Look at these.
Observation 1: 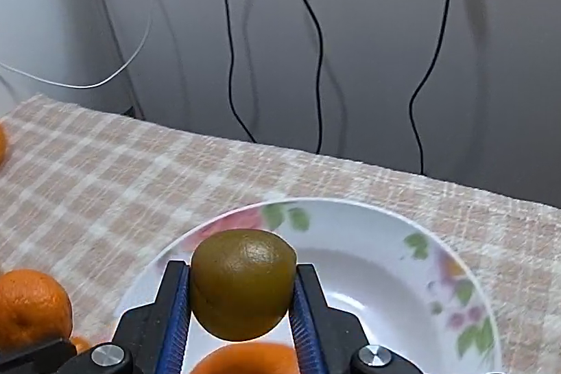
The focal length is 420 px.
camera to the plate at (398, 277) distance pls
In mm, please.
about 192 mm
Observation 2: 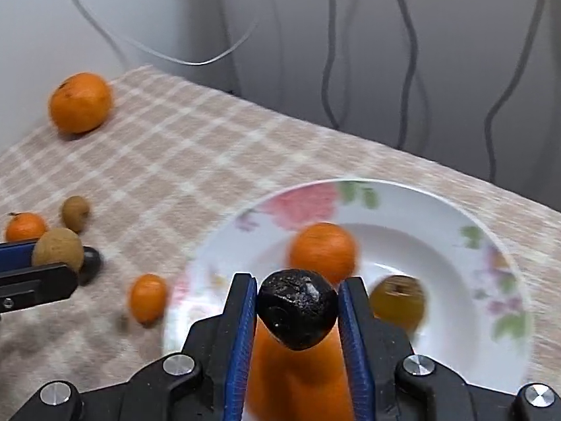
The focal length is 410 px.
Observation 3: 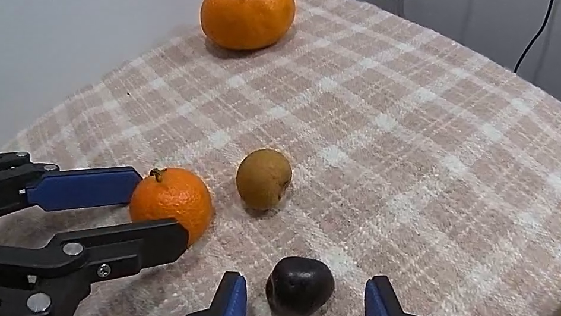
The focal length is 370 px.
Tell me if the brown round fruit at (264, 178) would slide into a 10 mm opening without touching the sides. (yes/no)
no
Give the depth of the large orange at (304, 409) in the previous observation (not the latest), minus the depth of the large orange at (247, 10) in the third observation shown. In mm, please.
-106 mm
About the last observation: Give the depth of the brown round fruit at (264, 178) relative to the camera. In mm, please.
about 157 mm
